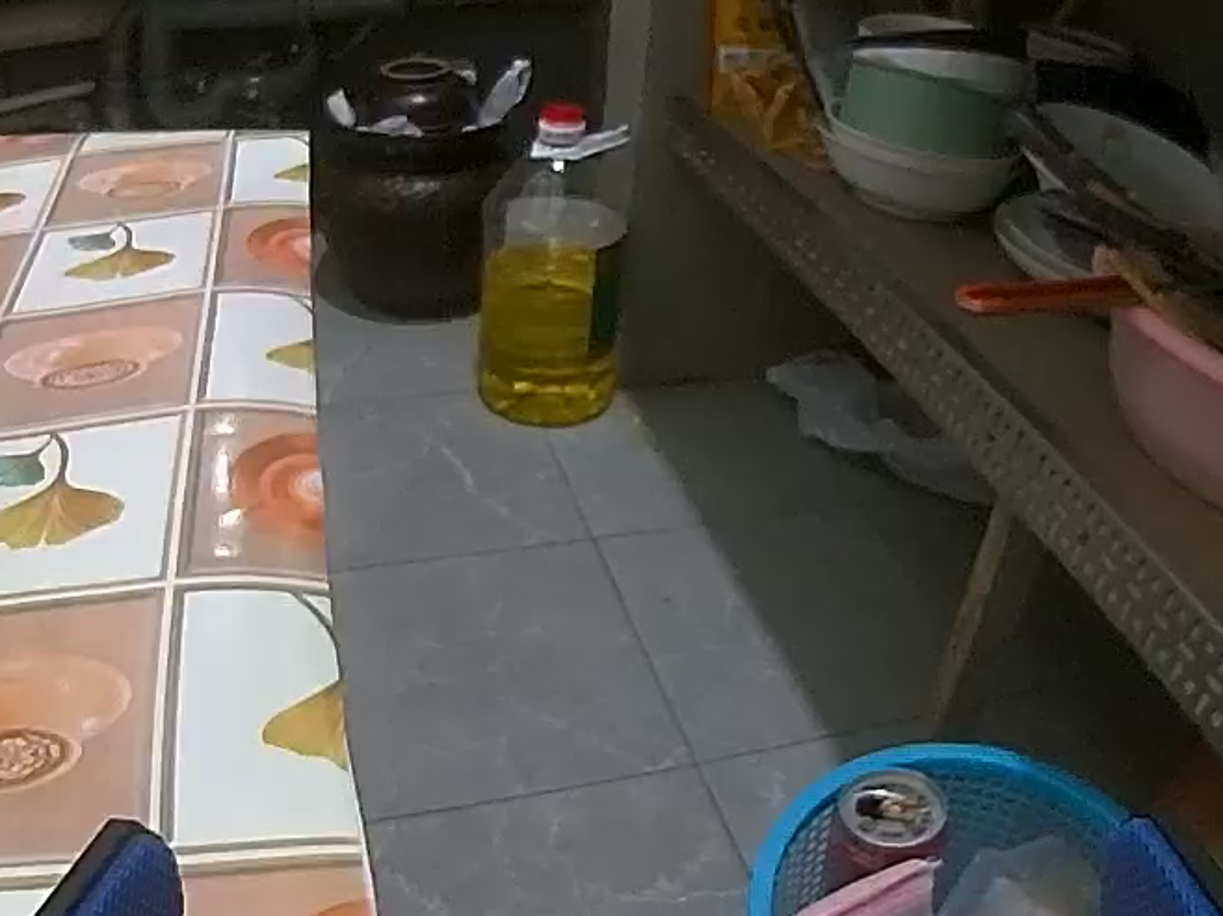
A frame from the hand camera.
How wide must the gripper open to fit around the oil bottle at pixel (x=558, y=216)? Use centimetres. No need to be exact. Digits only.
14

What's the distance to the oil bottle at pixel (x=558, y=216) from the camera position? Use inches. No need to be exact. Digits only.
45

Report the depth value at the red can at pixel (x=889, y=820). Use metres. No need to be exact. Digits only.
0.57

